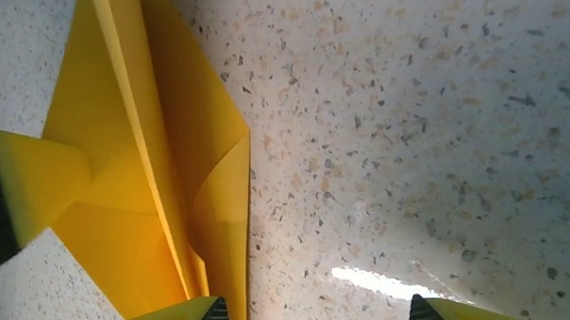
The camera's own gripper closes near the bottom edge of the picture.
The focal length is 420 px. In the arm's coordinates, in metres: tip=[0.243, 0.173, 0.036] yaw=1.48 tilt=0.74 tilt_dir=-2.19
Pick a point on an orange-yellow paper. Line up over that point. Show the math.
Orange-yellow paper: at (137, 217)
Where the gripper would land: (385, 276)
Offset right in the picture ≈ -0.101 m
Offset up in the picture ≈ 0.005 m
Picture right, in the arm's axes = (cos(yaw), sin(yaw)) = (cos(1.48), sin(1.48)) = (0.091, 0.996)
Picture up, in the arm's axes = (-sin(yaw), cos(yaw)) = (-0.996, 0.091)
Move = offset right × picture right + offset up × picture up = -0.101 × (0.091, 0.996) + 0.005 × (-0.996, 0.091) = (-0.014, -0.100) m
Target = tip + move = (0.243, 0.173) + (-0.014, -0.100) = (0.229, 0.073) m
Length of the move = √((-0.014)² + (-0.100)²) = 0.101 m
Already lined up (within 0.02 m)? 0.101 ≥ 0.02, so no
